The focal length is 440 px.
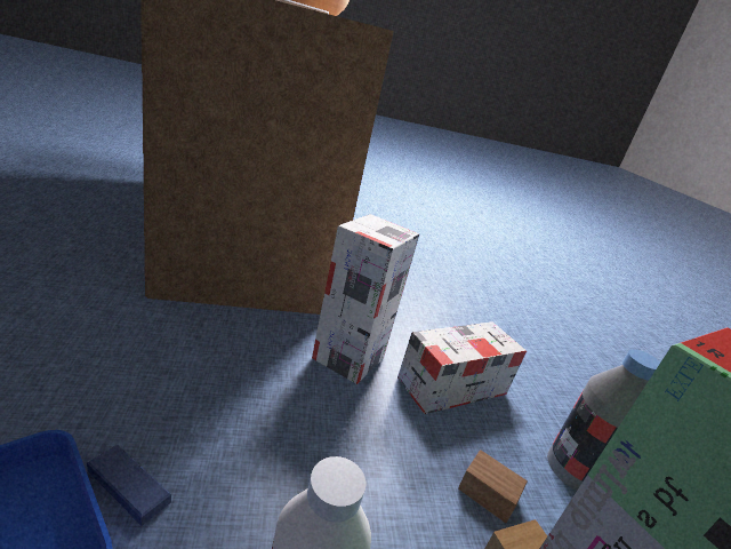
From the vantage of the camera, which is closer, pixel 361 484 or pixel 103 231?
pixel 361 484

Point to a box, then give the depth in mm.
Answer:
(362, 294), 480 mm

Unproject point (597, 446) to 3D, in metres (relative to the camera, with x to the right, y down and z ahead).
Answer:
(0.228, 0.168, 0.427)

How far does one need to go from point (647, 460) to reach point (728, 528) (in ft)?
0.101

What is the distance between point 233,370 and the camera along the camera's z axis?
0.502m

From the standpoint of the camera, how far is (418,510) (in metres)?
0.394

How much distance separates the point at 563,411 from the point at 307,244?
0.399 m

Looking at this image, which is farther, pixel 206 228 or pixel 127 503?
pixel 206 228

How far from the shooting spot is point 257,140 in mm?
513

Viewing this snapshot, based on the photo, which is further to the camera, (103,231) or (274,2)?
(103,231)

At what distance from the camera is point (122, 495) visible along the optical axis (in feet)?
1.104

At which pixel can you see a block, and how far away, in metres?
[129,484], 0.345 metres

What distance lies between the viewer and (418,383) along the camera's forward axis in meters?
0.512

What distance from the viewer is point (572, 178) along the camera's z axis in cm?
231.8

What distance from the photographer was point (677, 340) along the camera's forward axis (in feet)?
2.719

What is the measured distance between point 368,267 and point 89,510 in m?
0.312

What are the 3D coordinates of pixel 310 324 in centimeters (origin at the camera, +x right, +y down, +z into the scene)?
(-7.8, 7.0, 61.6)

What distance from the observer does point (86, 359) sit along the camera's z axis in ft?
1.535

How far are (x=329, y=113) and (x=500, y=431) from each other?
1.380 ft
